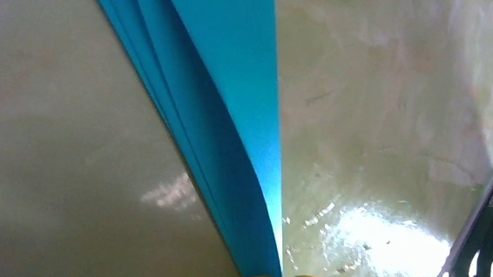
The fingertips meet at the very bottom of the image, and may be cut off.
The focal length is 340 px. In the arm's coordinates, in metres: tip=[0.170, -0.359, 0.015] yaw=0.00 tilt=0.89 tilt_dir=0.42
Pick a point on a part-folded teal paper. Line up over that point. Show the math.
Part-folded teal paper: pixel (192, 16)
Where the gripper would land: (282, 271)
Offset right in the picture ≈ -0.026 m
Offset up in the picture ≈ 0.063 m
Picture right, in the arm's axes = (cos(yaw), sin(yaw)) = (cos(0.00), sin(0.00)) = (1.000, 0.000)
Picture up, in the arm's axes = (-sin(yaw), cos(yaw)) = (0.000, 1.000)
Move = offset right × picture right + offset up × picture up = -0.026 × (1.000, 0.000) + 0.063 × (0.000, 1.000) = (-0.026, 0.063) m
Goal = tip + move = (0.170, -0.359) + (-0.026, 0.063) = (0.144, -0.296) m
Distance to move = √((-0.026)² + 0.063²) = 0.068 m
Lined up before the move (within 0.02 m)? 0.068 ≥ 0.02, so no
